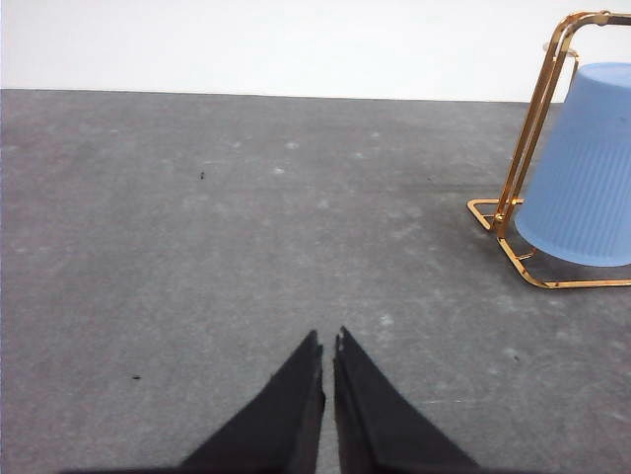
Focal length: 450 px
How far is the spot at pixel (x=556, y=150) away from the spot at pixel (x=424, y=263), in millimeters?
121 mm.

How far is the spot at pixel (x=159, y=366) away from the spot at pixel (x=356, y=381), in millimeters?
192 mm.

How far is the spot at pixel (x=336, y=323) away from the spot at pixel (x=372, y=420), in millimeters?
209 mm.

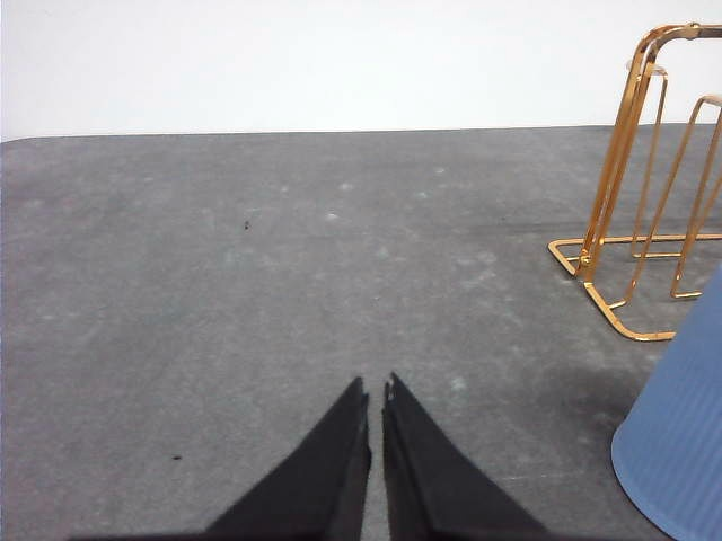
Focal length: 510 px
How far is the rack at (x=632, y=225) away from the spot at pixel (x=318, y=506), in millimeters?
465 mm.

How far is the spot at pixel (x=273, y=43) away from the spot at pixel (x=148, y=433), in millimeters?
530 mm.

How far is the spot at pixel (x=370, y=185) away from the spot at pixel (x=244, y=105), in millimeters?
250 mm.

